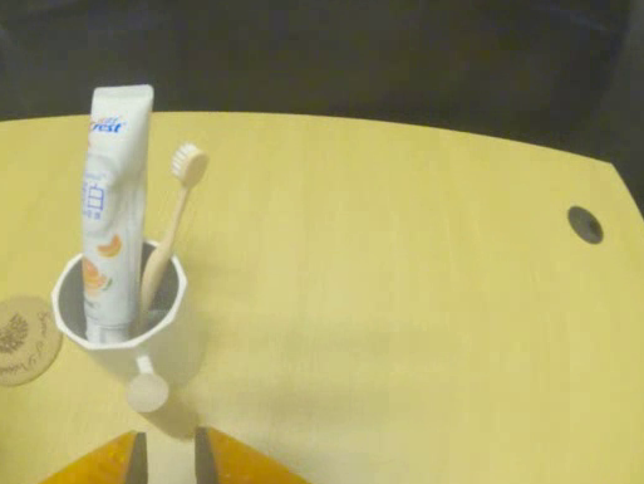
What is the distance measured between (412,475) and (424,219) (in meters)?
0.239

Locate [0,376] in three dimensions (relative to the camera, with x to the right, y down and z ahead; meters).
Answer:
(-0.227, 0.113, 0.219)

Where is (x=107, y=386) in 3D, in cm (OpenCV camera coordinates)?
(-13.8, 11.1, 23.5)

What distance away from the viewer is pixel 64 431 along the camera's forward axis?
8.11 inches

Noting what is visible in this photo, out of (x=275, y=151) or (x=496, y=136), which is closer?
(x=275, y=151)

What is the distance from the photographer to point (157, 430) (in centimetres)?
22.1

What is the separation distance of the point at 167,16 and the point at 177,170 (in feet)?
1.241

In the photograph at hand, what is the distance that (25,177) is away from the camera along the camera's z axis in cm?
39.3

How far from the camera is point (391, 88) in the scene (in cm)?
47.1

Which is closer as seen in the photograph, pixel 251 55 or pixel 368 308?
pixel 368 308

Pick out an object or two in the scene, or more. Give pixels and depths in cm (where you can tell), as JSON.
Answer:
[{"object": "toothbrush", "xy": [175, 216]}, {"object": "toothpaste tube", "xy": [114, 192], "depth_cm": 16.1}, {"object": "wooden desktop", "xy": [432, 317], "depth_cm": 30.3}, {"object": "round cork coaster", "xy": [16, 340], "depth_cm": 24.4}, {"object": "white cup", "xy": [175, 332], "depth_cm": 18.6}]

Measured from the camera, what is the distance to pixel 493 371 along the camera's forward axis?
0.274 metres

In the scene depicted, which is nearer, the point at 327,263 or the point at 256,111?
the point at 327,263

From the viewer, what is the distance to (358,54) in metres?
0.440

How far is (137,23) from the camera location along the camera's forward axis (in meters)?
0.412

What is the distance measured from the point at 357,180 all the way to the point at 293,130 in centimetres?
11.7

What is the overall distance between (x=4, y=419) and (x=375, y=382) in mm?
264

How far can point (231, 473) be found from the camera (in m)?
0.105
